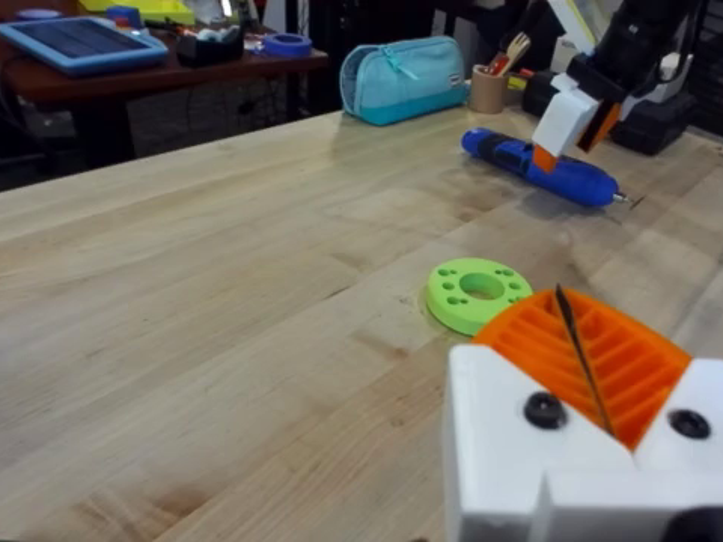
### Looking at the picture, what's the actual width of the teal pouch, in m?
0.099 meters

### The blue electric screwdriver or the teal pouch, farther from camera?
The teal pouch

